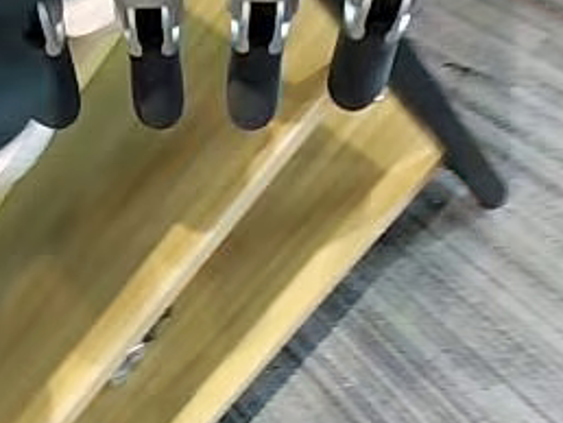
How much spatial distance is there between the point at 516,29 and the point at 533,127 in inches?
4.07

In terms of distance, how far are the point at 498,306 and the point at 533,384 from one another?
0.070 meters

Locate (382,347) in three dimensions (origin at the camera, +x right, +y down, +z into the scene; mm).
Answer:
(92, 128, 674)

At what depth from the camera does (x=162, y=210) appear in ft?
1.502

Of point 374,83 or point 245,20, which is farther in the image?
point 374,83

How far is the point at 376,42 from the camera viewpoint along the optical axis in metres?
0.159

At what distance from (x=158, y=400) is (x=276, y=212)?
0.210 metres

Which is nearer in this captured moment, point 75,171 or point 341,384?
point 75,171

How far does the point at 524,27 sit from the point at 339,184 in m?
0.244

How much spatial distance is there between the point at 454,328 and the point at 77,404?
357 mm

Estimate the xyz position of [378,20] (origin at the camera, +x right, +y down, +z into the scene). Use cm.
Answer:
(1.9, -3.8, 14.9)

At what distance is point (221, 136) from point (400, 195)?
0.689 feet

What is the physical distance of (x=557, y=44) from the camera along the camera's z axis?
0.702m

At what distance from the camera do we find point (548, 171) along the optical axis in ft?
2.192

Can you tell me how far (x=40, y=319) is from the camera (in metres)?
0.475

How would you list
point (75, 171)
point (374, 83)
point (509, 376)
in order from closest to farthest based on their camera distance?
point (374, 83)
point (75, 171)
point (509, 376)

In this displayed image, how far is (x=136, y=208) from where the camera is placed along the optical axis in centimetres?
46.7

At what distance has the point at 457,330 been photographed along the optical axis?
654 mm

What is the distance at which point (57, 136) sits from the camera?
517 millimetres

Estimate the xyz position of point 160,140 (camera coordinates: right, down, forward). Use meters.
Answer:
(-0.083, -0.050, 0.473)

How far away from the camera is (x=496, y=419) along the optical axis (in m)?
0.620

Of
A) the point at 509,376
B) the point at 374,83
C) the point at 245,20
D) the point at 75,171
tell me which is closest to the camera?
the point at 245,20
